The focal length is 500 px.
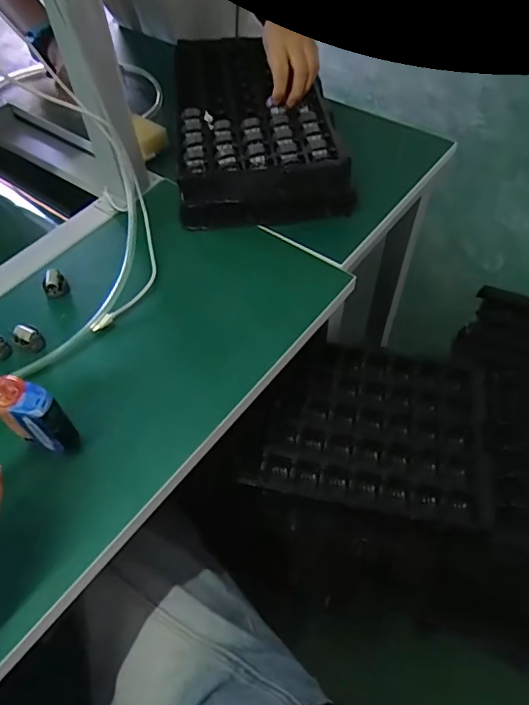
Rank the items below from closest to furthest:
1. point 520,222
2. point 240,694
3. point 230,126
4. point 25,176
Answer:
point 240,694
point 230,126
point 25,176
point 520,222

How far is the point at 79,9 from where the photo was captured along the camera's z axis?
1.559 ft

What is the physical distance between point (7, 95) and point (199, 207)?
1.541ft

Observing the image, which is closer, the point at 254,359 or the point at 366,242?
the point at 254,359

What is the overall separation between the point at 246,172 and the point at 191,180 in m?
0.06

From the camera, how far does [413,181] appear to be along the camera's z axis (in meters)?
0.63

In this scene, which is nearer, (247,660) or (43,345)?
(247,660)

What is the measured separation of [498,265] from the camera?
59.18 inches

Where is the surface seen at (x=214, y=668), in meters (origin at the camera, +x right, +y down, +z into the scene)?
(-0.046, 0.287, 0.450)

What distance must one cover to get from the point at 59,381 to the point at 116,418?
0.07 m

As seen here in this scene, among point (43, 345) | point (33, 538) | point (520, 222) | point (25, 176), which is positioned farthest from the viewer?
point (520, 222)

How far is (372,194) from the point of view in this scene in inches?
24.21

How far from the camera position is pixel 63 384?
473 millimetres

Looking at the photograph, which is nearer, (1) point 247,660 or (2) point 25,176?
(1) point 247,660

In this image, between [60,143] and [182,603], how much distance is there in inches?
29.93

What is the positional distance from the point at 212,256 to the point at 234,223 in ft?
0.20

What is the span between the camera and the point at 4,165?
86.7cm

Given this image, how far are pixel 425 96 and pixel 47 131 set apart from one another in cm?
172.8

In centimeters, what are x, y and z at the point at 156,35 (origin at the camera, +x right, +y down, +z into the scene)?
(-20.6, -60.6, 95.2)

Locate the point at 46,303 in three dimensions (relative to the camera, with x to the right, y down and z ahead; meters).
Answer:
(-0.234, -0.053, 0.535)

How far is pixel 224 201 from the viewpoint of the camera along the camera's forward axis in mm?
588

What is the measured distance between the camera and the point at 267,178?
0.58 meters

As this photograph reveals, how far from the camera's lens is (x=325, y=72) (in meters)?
2.01
